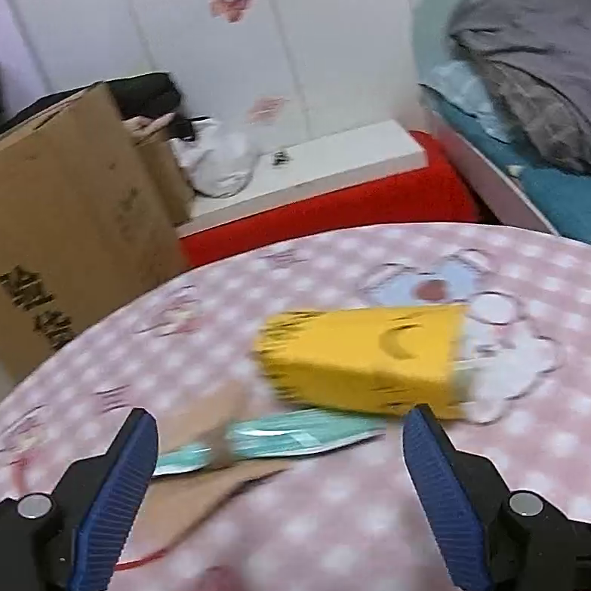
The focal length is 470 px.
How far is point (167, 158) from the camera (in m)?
1.139
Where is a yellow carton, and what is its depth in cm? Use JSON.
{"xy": [384, 362], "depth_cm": 18.0}
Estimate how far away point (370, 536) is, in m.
0.169
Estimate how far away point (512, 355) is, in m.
0.213
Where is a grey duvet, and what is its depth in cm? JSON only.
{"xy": [581, 38], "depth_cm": 72.3}
